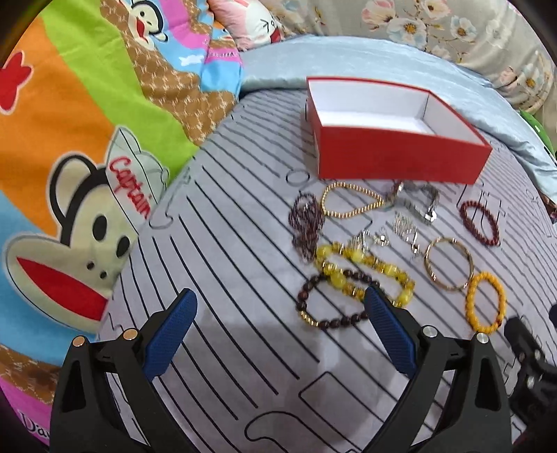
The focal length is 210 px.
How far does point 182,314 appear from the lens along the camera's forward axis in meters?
0.09

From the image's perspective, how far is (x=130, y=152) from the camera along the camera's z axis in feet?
0.62

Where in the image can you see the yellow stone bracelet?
(362,270)

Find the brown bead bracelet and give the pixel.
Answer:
(331, 303)

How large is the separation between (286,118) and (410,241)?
25.8 centimetres

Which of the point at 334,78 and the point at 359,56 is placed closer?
the point at 334,78

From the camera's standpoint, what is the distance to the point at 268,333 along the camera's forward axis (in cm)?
14.2

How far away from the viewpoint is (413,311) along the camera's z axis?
0.14 m

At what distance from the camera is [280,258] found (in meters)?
0.18

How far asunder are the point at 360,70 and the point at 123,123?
19.47 inches

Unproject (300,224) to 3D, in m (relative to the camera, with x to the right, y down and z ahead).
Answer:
(0.019, -0.001, 0.191)

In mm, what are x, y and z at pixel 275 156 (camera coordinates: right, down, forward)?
(-3, -86, 254)

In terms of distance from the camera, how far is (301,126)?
293 millimetres

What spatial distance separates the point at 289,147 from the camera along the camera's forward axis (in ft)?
0.86

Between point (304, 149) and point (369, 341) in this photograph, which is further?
point (304, 149)

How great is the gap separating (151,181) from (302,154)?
190 millimetres

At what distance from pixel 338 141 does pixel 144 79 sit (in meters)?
0.33

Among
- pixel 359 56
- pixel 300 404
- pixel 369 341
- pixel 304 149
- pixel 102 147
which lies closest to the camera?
pixel 300 404

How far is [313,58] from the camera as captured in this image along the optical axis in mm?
468
